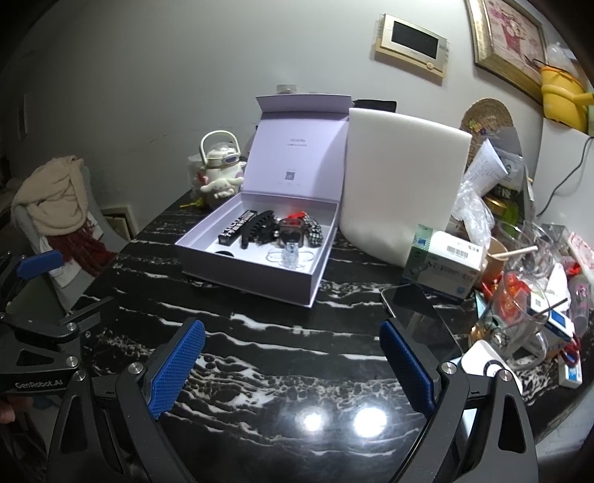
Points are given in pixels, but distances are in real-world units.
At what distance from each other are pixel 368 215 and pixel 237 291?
25.1 centimetres

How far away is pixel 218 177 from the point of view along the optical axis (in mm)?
465

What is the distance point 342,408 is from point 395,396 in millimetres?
60

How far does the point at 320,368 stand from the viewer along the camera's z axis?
9.00 inches

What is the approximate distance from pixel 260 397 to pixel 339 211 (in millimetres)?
357

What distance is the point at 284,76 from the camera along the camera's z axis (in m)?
0.536

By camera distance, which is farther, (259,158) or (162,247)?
(259,158)

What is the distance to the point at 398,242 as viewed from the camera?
352mm

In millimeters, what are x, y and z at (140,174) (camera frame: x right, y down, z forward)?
(-650, -339, 775)

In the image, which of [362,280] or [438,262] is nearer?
[438,262]

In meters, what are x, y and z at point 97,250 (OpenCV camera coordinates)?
(-0.831, -0.013, 0.708)

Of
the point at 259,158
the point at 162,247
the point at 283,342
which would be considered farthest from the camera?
the point at 259,158

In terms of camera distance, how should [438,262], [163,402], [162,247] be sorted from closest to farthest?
1. [163,402]
2. [438,262]
3. [162,247]

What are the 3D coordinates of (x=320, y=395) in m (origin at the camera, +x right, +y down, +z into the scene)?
(0.028, 0.146, 0.202)

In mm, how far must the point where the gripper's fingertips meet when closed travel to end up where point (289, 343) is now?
146

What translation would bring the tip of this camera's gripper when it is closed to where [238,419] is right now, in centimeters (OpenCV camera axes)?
(-5.5, 12.8, 4.9)

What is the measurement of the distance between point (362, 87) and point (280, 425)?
77.5 centimetres

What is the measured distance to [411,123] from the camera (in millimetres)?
242

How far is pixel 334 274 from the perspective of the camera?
1.172 feet

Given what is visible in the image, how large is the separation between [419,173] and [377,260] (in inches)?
6.67

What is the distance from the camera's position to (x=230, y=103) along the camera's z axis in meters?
0.601

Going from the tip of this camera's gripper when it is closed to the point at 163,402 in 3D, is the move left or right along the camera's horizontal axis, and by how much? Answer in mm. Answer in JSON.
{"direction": "left", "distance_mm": 49}

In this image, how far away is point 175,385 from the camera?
0.240 ft

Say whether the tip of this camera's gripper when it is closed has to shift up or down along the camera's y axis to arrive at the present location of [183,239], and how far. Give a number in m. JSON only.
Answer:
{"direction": "up", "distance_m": 0.060}

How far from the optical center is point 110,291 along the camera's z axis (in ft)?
1.022

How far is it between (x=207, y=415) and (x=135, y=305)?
0.705 feet

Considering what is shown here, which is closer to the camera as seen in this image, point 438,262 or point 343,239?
point 438,262
